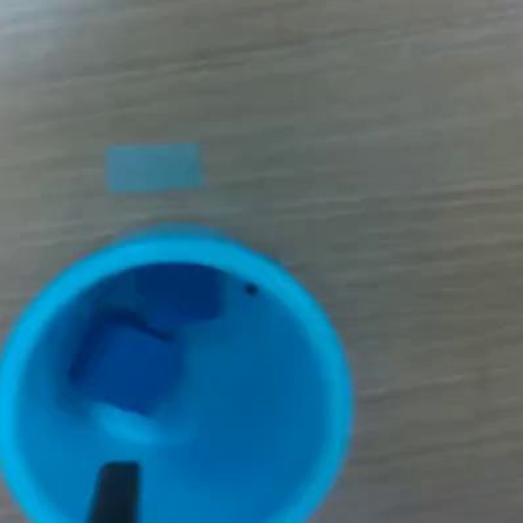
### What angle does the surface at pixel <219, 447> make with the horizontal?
Approx. 82°

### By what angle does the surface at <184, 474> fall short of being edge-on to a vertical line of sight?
Approx. 2°

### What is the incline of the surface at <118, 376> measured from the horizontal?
Approx. 5°

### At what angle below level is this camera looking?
Approx. 75°

